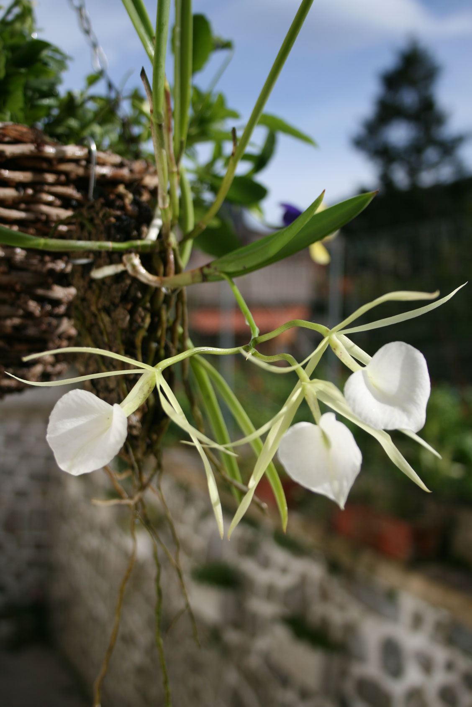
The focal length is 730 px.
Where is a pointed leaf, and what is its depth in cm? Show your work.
Position in the image: (288, 238)
Edge pixels: (207, 279), (375, 192)
Size in pixels = sqrt((375 - 207)**2 + (279 - 192)**2) = 189 px
Real size ~ 7.8 cm
Distance = focal length * real size / size in pixels = 730 * 7.8 / 189 = 30.1 cm
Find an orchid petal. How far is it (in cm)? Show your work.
Position in the image: (379, 435)
Edge pixels: (313, 380), (427, 489)
Size in pixels = sqrt((427 - 313)**2 + (489 - 380)**2) = 158 px
Real size ~ 5.2 cm
Distance = focal length * real size / size in pixels = 730 * 5.2 / 158 = 24.0 cm
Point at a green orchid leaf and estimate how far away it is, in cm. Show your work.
Position in the image: (247, 431)
Edge pixels: (199, 356), (286, 527)
Size in pixels = sqrt((286 - 199)**2 + (527 - 356)**2) = 192 px
Real size ~ 8.7 cm
Distance = focal length * real size / size in pixels = 730 * 8.7 / 192 = 33.1 cm
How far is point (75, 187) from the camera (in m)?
0.35
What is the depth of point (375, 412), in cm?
21.8
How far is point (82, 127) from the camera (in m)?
0.40
